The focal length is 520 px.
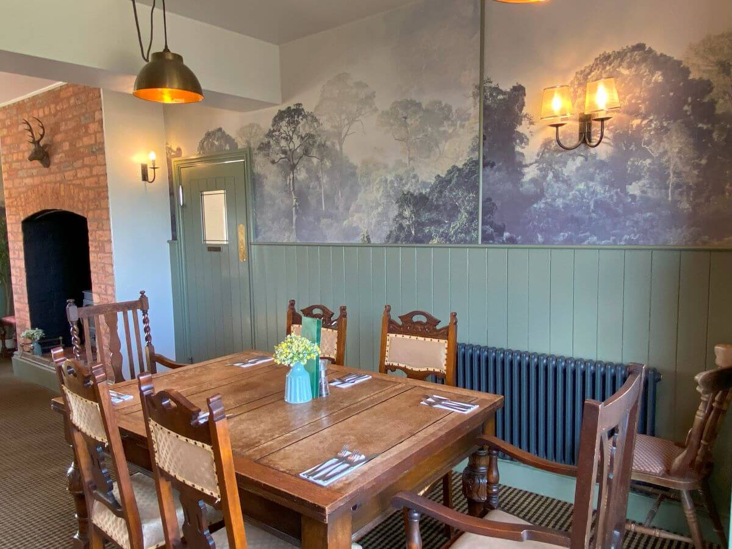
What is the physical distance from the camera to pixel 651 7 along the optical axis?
2441 mm

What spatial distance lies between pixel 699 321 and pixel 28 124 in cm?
569

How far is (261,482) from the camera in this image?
1429 mm

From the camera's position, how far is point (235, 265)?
4.45 metres

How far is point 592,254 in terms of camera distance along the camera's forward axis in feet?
8.73

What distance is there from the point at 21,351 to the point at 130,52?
3.83 m

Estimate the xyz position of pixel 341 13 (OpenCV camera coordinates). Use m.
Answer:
(-0.16, -1.67, 3.35)

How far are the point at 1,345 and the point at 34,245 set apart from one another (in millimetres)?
1798

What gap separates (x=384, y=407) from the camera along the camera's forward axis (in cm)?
203

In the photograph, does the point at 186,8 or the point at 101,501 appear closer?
the point at 101,501

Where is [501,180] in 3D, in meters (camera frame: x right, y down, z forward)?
(0.75, -0.52, 2.93)

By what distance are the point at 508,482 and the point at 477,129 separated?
2054 millimetres

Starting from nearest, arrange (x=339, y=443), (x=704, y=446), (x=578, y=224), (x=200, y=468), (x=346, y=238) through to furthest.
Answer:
(x=200, y=468) < (x=339, y=443) < (x=704, y=446) < (x=578, y=224) < (x=346, y=238)

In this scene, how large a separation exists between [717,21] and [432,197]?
159cm

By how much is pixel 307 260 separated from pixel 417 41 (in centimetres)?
168

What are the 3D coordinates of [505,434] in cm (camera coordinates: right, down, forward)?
(79, 90, 296)

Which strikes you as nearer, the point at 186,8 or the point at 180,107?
the point at 186,8

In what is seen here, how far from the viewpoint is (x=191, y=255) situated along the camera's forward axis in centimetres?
479

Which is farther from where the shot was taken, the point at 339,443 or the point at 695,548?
the point at 695,548

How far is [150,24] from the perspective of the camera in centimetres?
302

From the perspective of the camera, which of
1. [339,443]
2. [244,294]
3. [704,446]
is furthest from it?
[244,294]

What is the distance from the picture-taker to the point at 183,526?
1.50 meters

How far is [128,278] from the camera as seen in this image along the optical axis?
459 centimetres
